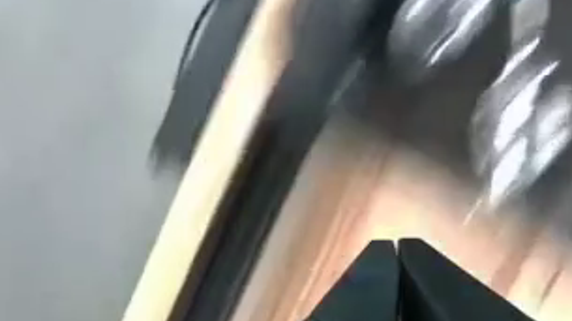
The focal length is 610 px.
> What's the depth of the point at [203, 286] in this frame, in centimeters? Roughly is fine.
26 centimeters or so.
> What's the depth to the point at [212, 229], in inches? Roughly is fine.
The depth is 10 inches.
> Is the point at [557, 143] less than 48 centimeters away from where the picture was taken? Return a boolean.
True
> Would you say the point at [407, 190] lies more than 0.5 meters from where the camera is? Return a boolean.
False
